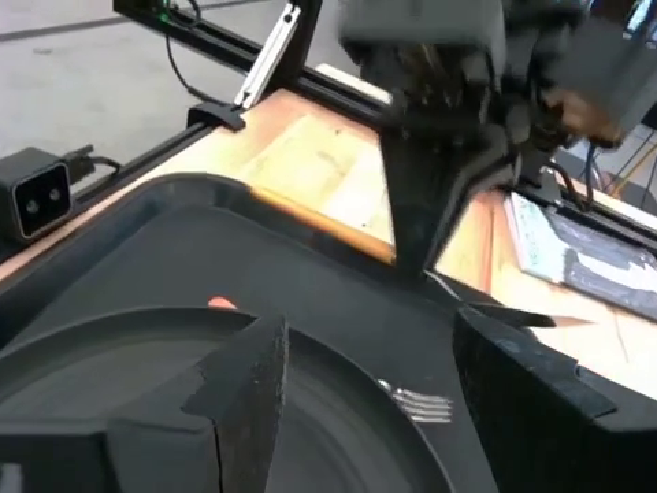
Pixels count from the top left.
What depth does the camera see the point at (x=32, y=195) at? 278 millimetres from the camera.
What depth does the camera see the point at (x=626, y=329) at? 452 millimetres from the camera.
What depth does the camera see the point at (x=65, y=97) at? 1919 millimetres from the camera.
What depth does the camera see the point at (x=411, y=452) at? 260 millimetres from the camera.
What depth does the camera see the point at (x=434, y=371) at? 327 millimetres from the camera.
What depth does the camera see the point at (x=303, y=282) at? 354 millimetres from the camera.
